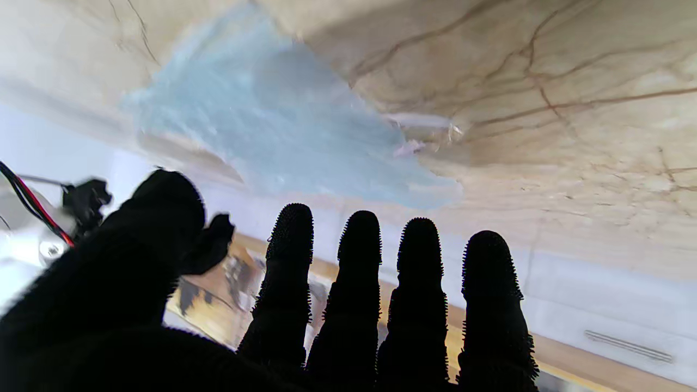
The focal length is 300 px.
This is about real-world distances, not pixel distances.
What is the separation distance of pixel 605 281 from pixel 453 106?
408mm

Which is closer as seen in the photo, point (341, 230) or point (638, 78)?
point (638, 78)

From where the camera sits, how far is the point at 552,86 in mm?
105

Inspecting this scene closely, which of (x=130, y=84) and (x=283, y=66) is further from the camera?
(x=130, y=84)

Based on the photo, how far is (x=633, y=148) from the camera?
0.409 ft

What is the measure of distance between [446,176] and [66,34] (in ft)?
0.912

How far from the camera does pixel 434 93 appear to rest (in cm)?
13.2

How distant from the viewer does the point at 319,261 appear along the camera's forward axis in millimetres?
752

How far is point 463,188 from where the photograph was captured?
25.0 cm

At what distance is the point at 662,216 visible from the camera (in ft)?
0.596

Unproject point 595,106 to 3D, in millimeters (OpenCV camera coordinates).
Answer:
(94, -36, 108)

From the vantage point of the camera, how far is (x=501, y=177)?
7.93 inches

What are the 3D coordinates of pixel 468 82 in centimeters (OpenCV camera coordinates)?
(5.0, -4.9, 11.7)

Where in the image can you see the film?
(282,130)

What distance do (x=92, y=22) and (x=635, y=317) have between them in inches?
22.90

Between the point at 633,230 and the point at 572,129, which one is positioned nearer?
the point at 572,129

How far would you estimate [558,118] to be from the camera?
12.1cm

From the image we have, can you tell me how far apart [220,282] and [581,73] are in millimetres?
1002
